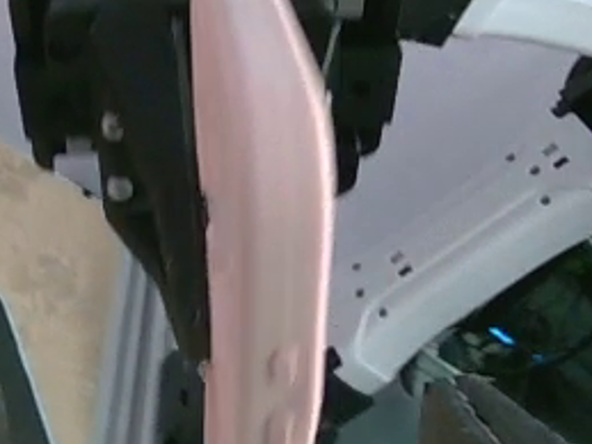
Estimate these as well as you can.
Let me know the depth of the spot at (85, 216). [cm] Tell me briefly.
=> From where the picture was taken, the spot at (85, 216) is about 74.5 centimeters away.
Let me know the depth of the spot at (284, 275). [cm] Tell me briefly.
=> From where the picture was taken, the spot at (284, 275) is about 11.3 centimeters away.
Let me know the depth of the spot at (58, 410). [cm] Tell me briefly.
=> From where the picture was taken, the spot at (58, 410) is about 57.2 centimeters away.
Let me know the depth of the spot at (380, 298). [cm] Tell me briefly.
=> From where the picture was taken, the spot at (380, 298) is about 52.7 centimeters away.
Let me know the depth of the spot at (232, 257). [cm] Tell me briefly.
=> From where the picture was taken, the spot at (232, 257) is about 11.7 centimeters away.
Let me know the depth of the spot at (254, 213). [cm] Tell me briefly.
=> From where the picture was taken, the spot at (254, 213) is about 11.1 centimeters away.
